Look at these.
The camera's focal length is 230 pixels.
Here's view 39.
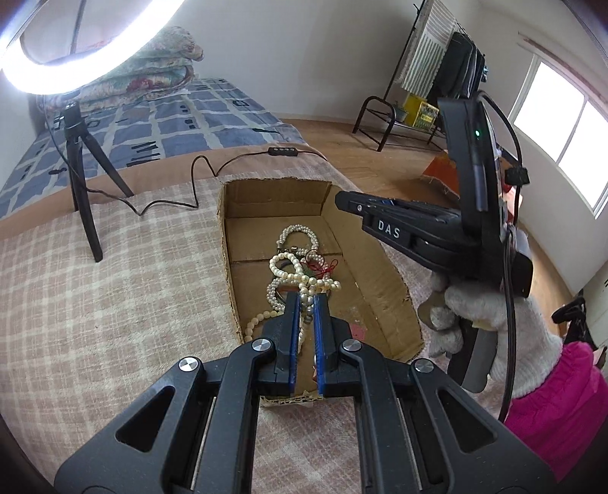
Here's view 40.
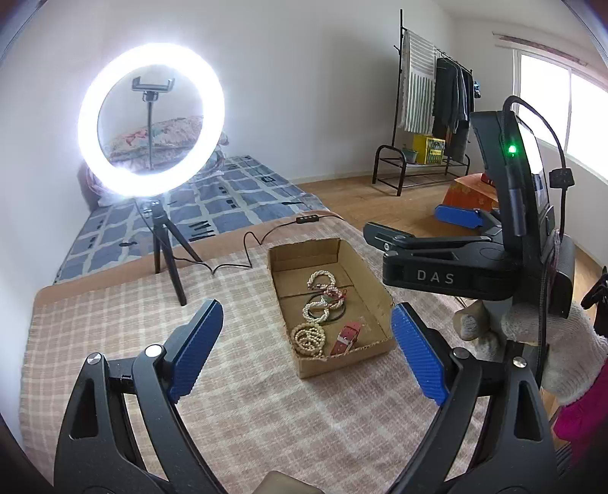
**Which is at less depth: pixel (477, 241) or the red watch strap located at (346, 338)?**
pixel (477, 241)

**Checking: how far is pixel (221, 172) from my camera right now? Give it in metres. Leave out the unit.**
1.20

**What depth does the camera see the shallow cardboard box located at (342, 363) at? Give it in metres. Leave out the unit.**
0.30

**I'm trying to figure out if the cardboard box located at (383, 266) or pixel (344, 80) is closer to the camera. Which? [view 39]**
cardboard box located at (383, 266)

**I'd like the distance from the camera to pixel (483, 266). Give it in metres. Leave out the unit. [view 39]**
0.10

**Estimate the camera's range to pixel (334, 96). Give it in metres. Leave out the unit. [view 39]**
1.68

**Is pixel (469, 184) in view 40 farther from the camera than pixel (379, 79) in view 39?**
No.

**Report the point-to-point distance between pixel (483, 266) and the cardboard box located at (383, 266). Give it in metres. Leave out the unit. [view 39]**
0.16

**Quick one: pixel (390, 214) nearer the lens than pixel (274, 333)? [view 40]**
No.

